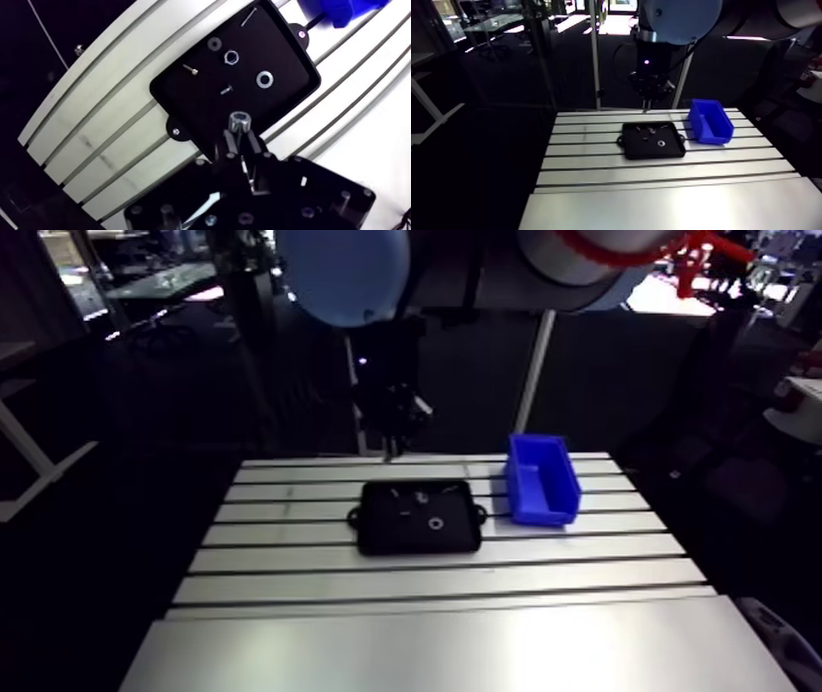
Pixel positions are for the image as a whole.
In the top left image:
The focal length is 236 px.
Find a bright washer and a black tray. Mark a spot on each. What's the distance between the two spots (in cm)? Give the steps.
Bright washer: at (265, 78), depth ≈ 30.9 cm
Black tray: at (202, 101), depth ≈ 31.9 cm
Offset across the image ≈ 9.2 cm
Depth offset = 31.9 - 30.9 = 1.0 cm
Distance = √(offset across the image² + depth offset²) = √(9.2² + 1.0²) = 9.3 cm
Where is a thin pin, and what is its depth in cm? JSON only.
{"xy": [248, 16], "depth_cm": 28.2}
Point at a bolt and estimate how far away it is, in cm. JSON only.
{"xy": [240, 122], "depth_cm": 16.4}
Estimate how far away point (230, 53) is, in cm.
29.5
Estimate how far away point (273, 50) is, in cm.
29.8
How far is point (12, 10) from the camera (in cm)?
88.7
